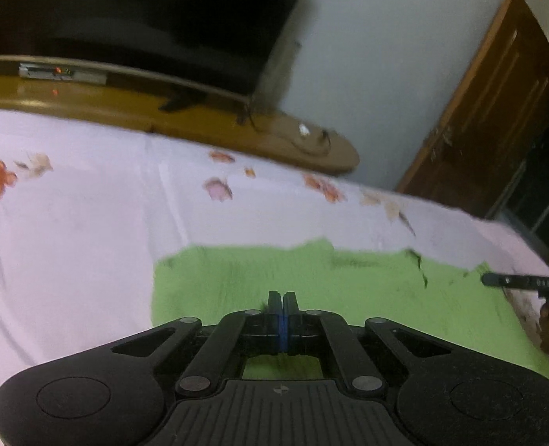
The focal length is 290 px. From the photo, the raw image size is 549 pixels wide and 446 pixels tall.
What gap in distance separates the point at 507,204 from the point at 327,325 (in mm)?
3407

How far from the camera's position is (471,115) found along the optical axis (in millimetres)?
1090

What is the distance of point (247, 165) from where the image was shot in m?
0.339

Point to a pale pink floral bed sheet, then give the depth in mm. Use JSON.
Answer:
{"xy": [65, 251], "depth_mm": 140}

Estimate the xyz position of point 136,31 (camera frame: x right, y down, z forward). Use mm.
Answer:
(-322, -443, 517)

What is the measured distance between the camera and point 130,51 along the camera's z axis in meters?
0.545

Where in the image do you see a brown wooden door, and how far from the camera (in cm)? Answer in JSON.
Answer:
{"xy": [497, 114], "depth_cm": 110.0}

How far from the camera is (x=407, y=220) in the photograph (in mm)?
432

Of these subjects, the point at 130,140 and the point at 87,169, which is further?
the point at 130,140

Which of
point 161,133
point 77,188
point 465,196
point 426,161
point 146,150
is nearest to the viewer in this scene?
point 77,188

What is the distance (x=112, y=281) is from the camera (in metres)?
0.143

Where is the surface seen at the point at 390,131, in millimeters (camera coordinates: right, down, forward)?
(515, -411, 1202)

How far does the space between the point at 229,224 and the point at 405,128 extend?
4.089 ft

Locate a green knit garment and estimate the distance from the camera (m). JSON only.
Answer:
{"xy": [359, 282], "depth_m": 0.241}

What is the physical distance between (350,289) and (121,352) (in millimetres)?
189

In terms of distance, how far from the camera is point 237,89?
0.698 meters

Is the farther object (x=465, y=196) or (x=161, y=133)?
(x=465, y=196)

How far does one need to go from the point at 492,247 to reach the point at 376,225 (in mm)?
473

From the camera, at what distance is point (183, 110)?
639 millimetres

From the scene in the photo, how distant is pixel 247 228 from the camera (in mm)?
241
